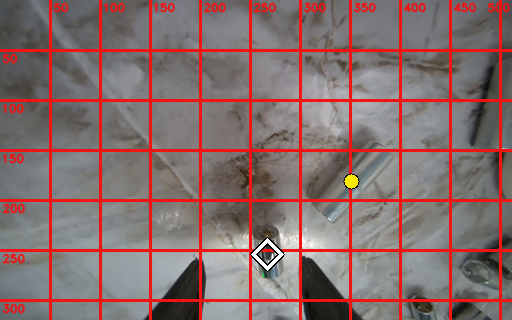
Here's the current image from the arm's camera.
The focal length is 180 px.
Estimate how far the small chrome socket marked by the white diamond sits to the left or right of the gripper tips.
Right 0.008 m

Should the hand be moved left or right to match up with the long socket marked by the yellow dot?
Right

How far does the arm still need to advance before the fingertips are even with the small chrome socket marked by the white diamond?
Approximately 0.009 m

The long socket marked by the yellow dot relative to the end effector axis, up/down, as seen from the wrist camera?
Up 0.036 m

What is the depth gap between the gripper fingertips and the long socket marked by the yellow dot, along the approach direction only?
Approximately 0.023 m

